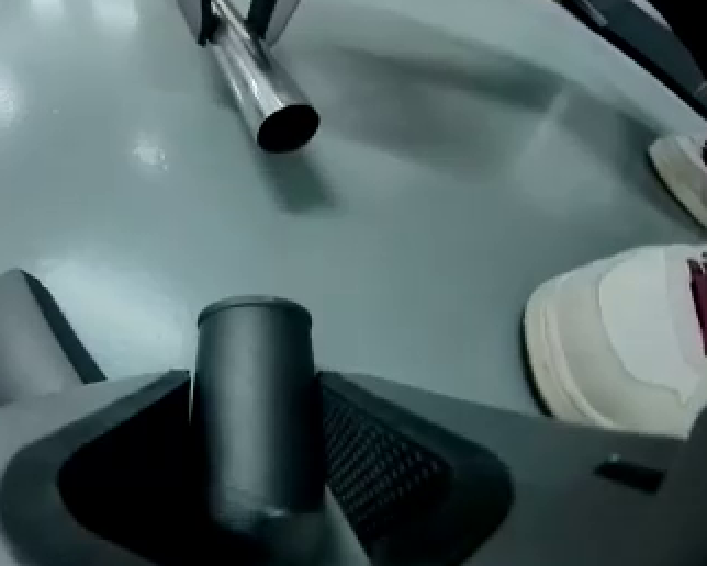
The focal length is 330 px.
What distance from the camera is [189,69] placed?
200mm

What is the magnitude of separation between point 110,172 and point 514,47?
0.510m

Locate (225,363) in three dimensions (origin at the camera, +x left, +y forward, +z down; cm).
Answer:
(3.7, 9.4, 2.5)

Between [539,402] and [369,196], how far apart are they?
148mm

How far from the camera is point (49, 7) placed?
19.3cm

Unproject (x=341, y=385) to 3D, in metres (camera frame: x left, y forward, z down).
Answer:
(0.003, 0.096, 0.029)

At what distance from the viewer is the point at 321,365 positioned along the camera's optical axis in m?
0.148

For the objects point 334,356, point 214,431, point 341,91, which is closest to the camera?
point 214,431

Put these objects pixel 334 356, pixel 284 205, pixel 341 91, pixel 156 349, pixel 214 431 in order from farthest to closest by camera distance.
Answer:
pixel 341 91 → pixel 284 205 → pixel 334 356 → pixel 156 349 → pixel 214 431

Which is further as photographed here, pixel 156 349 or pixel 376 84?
pixel 376 84

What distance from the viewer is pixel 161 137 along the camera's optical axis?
166mm

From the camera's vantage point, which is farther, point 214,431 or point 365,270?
point 365,270

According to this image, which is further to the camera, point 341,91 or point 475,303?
point 341,91

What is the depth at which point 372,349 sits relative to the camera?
0.524 feet

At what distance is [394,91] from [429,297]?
178 mm

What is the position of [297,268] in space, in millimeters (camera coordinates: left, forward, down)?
(27, 162, -7)

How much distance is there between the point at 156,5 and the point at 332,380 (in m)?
0.404

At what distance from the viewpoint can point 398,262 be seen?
18.4 cm

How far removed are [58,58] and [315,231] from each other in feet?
0.919

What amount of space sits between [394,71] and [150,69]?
0.213m

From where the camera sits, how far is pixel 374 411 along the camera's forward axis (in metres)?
0.080

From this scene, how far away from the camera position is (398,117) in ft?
0.778

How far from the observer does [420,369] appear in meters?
0.164
